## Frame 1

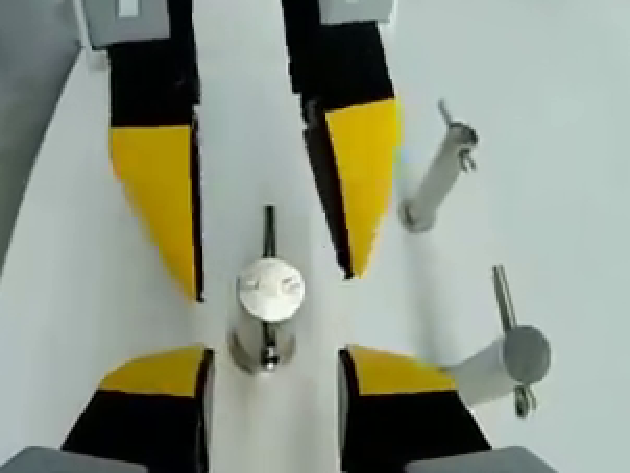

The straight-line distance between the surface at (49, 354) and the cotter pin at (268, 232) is 0.114m.
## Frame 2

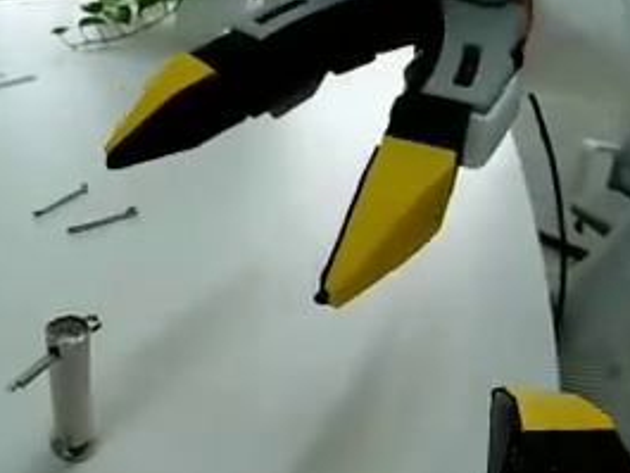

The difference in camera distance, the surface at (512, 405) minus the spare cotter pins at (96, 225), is -0.178m.
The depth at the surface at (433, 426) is 0.226m.
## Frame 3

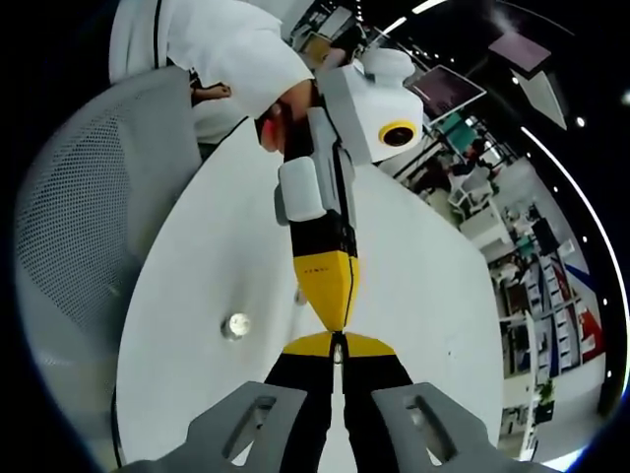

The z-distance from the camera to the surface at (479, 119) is 1.167m.
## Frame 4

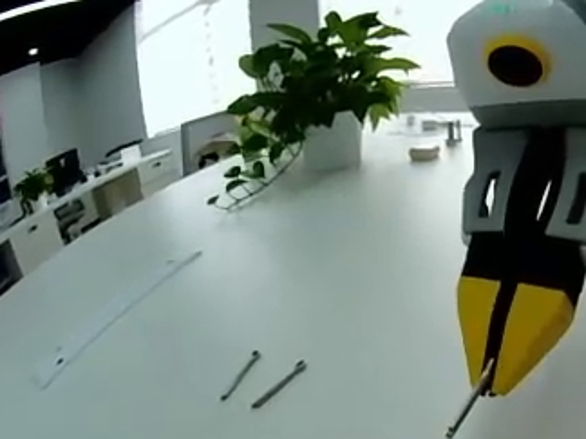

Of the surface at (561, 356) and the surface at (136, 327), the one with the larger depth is the surface at (136, 327).
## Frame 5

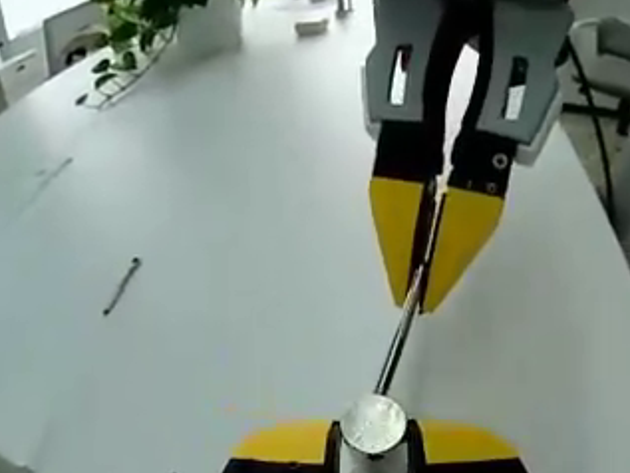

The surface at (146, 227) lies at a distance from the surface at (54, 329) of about 0.112m.
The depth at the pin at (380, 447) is 0.110m.
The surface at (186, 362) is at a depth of 0.216m.
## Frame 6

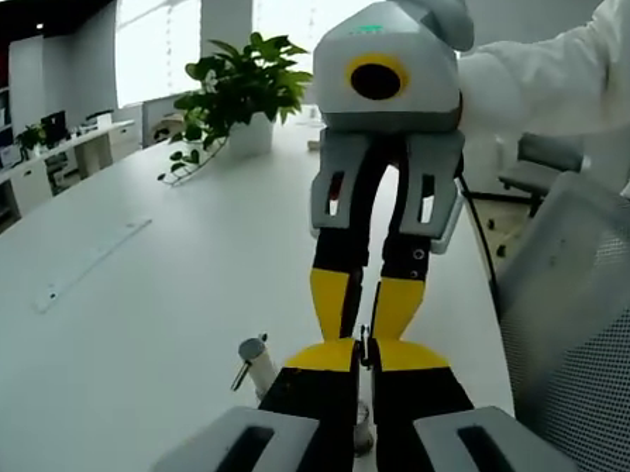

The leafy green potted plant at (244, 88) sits 0.724m from the camera.
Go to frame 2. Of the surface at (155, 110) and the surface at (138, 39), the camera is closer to the surface at (155, 110).
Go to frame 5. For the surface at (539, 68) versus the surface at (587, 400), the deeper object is the surface at (587, 400).
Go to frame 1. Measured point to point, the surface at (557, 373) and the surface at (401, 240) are 0.107m apart.
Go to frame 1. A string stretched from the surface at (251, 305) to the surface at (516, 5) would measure 0.406m.
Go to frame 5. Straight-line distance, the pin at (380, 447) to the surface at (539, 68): 0.140m.
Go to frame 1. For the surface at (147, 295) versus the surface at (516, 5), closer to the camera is the surface at (147, 295).
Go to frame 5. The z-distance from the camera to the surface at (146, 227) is 0.322m.
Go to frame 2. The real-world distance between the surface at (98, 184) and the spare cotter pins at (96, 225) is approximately 0.057m.
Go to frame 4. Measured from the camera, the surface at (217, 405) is 0.248m away.
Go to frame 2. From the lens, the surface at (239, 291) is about 0.276m away.
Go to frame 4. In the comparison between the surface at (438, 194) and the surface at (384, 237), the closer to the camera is the surface at (384, 237).
